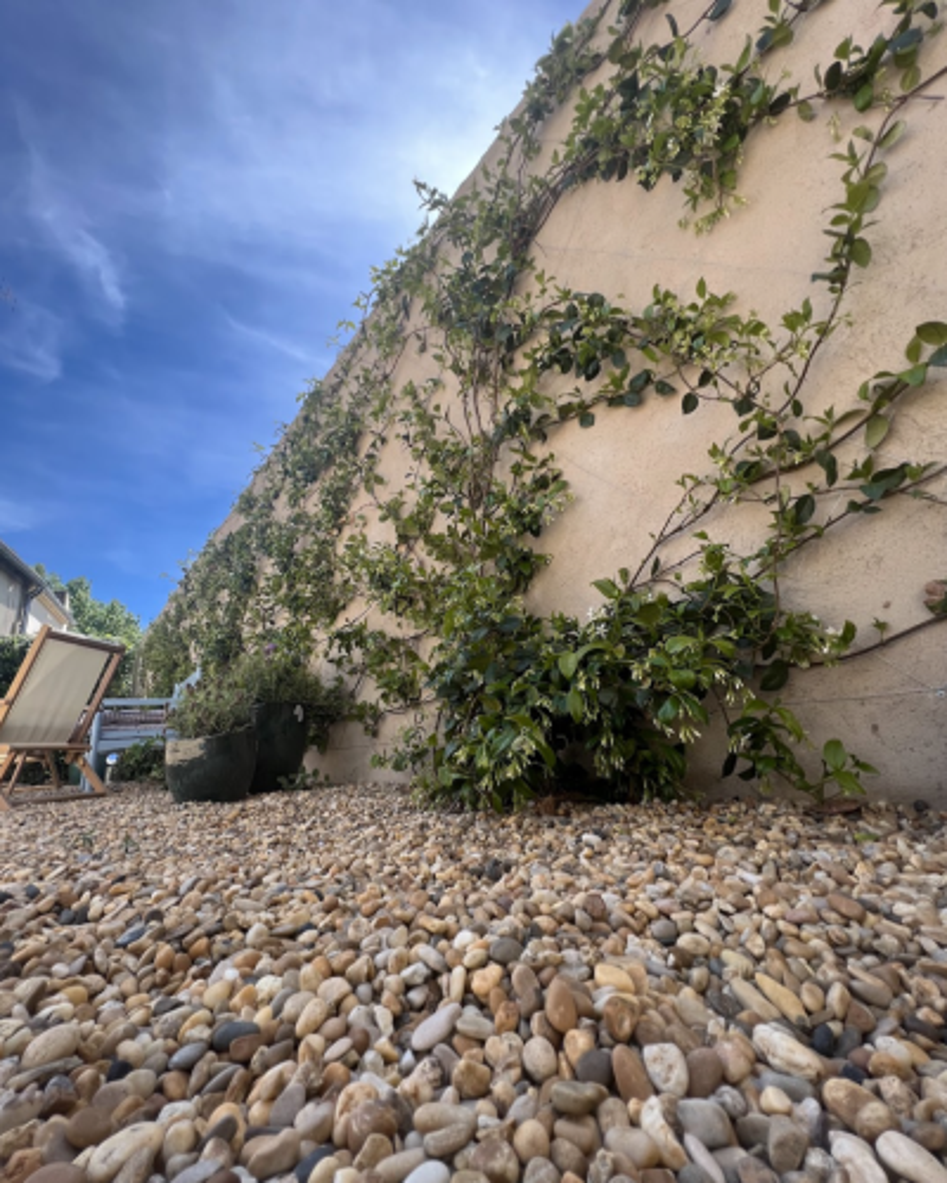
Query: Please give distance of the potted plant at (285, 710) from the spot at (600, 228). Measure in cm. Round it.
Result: around 277 centimeters
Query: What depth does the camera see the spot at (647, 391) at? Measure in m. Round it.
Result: around 2.76 meters
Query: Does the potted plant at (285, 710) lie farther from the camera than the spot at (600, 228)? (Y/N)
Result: Y
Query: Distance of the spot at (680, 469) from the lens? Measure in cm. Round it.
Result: around 263 centimeters
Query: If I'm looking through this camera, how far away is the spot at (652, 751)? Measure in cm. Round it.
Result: around 241 centimeters
